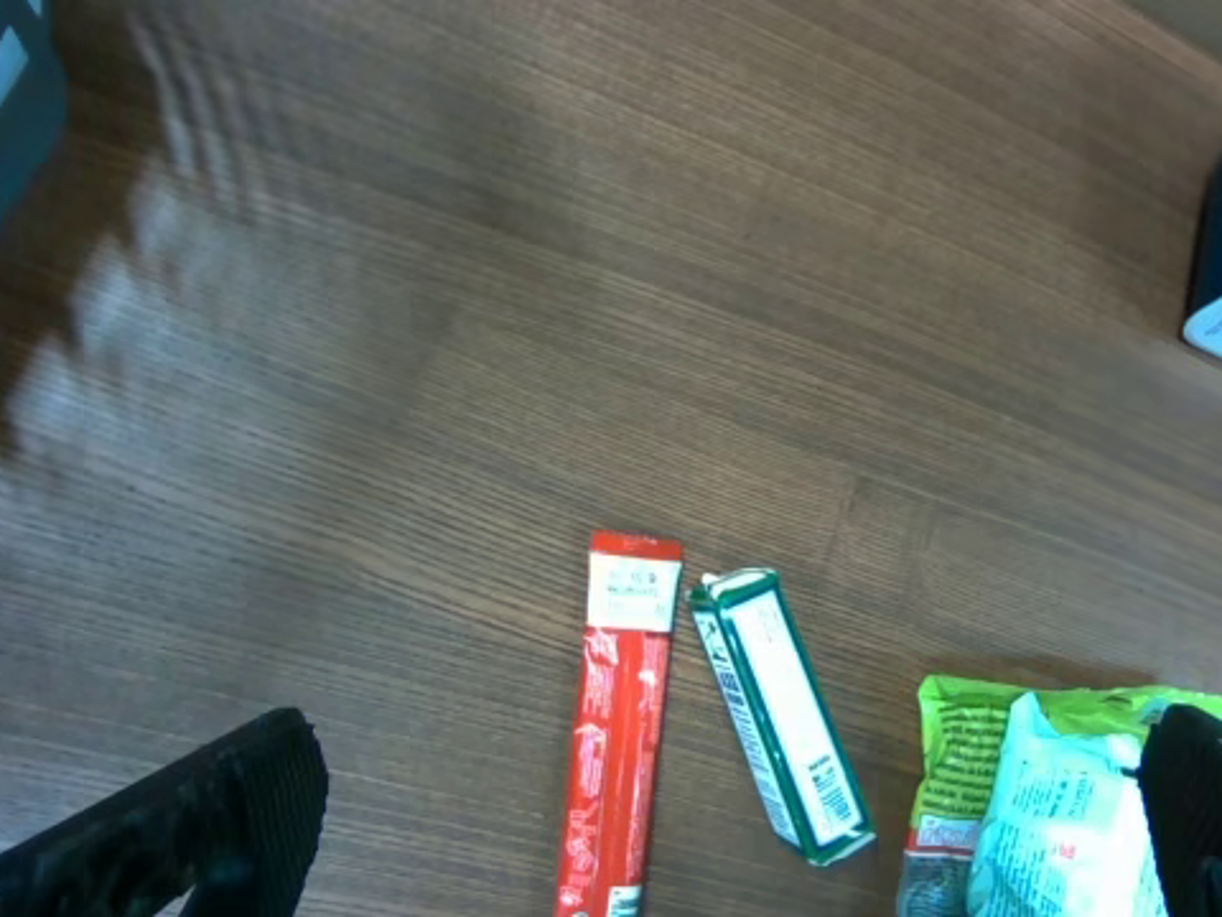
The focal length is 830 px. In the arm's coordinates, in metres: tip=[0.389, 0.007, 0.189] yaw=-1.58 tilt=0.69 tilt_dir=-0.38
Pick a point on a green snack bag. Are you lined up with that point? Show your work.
Green snack bag: pixel (966, 704)
Spot straight below the gripper: (565, 657)
Error right in the image ≈ 0.146 m
Error up in the image ≈ -0.017 m
Image right, in the arm's axes = (cos(yaw), sin(yaw)) = (cos(-1.58), sin(-1.58)) = (-0.009, -1.000)
Image up, in the arm's axes = (-sin(yaw), cos(yaw)) = (1.000, -0.009)
Move = error right × image right + error up × image up = 0.146 × (-0.009, -1.000) + (-0.017) × (1.000, -0.009) = (-0.018, -0.146) m
Target = tip + move = (0.389, 0.007) + (-0.018, -0.146) = (0.371, -0.139) m
Distance to move = √((-0.018)² + (-0.146)²) = 0.147 m
Lined up (within 0.02 m)? 0.147 ≥ 0.02, so no
